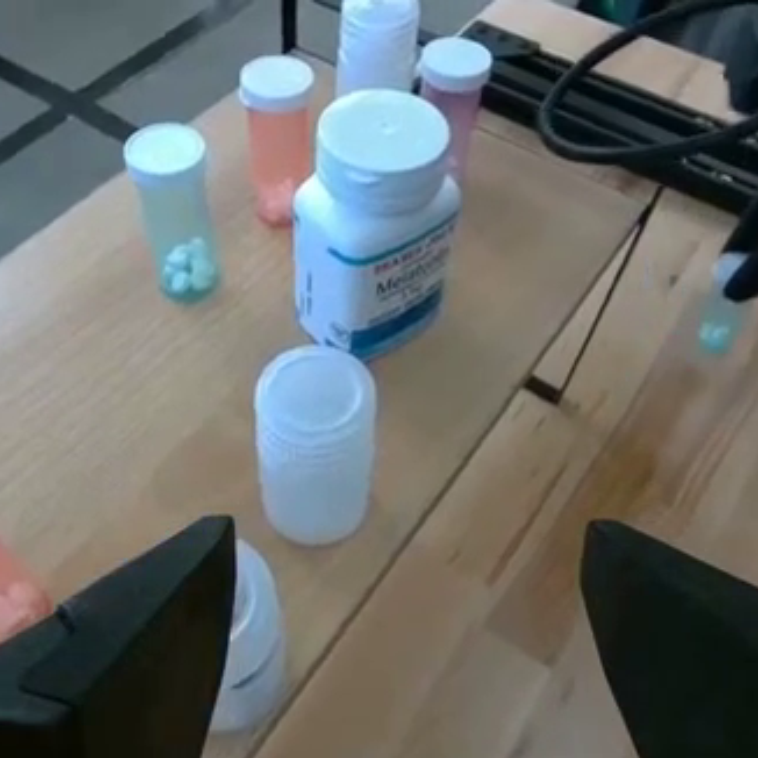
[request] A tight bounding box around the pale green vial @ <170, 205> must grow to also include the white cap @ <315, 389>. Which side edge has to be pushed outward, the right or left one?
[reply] right
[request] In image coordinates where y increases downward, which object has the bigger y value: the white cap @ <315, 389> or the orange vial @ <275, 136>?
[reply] the white cap
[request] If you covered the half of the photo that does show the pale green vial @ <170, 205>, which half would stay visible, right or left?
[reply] right
